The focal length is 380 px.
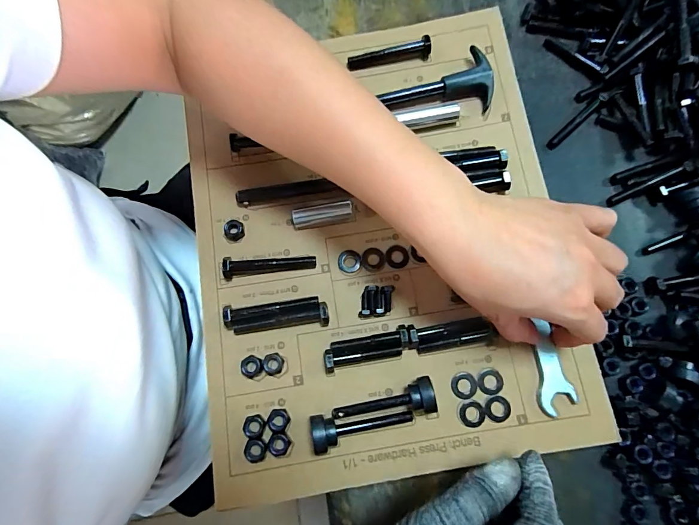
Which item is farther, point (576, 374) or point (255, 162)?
point (255, 162)

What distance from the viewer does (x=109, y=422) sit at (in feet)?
0.708

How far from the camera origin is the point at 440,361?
0.302m

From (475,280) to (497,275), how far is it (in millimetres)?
12

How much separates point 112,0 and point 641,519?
1.667 feet

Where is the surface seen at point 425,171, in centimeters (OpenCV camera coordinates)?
(4.4, -5.3, 22.3)

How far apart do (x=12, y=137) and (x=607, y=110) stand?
479mm

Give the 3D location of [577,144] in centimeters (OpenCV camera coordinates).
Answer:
(23.0, -11.9, 38.4)

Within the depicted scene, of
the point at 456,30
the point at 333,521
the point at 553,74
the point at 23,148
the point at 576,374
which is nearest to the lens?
the point at 23,148

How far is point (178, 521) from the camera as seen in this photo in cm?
101.2

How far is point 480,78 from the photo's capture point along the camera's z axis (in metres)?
0.329

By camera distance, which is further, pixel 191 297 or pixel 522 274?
pixel 191 297

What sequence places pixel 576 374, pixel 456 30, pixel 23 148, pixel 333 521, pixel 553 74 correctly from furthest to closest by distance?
pixel 553 74
pixel 456 30
pixel 333 521
pixel 576 374
pixel 23 148

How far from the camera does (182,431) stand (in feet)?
1.181

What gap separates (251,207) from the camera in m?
0.331

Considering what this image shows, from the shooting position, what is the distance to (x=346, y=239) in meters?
0.325

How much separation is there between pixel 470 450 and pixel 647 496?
0.159 metres

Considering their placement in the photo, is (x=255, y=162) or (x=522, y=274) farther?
(x=255, y=162)

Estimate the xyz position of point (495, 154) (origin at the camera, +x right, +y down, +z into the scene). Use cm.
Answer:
(12.4, -9.2, 32.4)

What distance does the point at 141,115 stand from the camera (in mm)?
1295

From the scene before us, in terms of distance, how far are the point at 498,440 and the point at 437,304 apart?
0.110m

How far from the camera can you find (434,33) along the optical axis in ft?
1.172

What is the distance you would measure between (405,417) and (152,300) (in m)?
0.212
